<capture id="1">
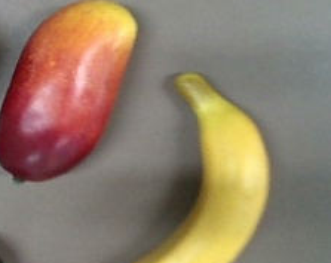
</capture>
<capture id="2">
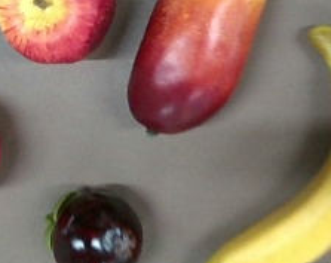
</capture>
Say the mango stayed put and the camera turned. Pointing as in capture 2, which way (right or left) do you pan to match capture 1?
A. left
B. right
B
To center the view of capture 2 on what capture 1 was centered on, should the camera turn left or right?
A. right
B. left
A
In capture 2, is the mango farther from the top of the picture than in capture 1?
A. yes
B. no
B
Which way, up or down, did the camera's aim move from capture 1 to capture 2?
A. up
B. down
B
